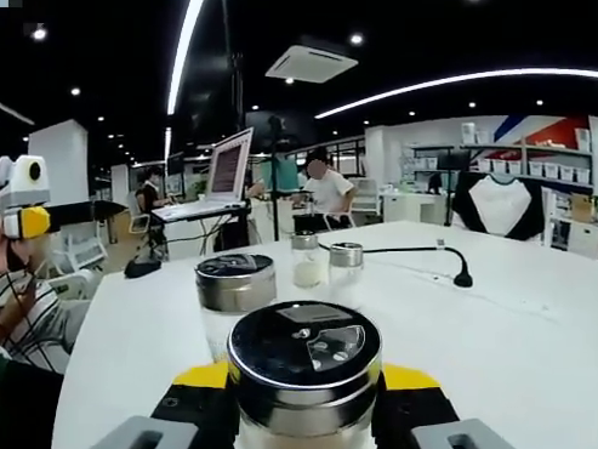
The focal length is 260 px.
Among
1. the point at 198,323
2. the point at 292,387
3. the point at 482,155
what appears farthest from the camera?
the point at 482,155

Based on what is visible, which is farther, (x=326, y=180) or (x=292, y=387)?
(x=326, y=180)

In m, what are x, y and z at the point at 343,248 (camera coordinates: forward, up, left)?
(0.324, -0.030, -0.057)

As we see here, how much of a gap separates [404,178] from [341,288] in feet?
19.405

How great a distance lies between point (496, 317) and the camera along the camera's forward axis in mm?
255

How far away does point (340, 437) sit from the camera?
2.45 inches

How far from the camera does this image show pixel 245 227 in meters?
0.926

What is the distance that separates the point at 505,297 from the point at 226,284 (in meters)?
0.414

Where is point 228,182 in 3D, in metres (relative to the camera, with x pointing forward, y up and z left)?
(0.841, 0.145, 0.238)

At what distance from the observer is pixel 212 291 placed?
0.142 m

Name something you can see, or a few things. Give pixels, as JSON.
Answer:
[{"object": "white table", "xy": [551, 361]}, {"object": "glass seasoning bottle", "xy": [303, 445]}]

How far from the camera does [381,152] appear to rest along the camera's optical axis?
18.669ft

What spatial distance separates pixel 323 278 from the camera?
0.455 meters

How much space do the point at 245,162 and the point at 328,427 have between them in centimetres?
76.4

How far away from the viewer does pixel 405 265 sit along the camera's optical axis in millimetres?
499

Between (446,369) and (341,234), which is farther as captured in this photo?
(341,234)

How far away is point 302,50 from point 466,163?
260.8cm

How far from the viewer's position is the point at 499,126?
3620mm
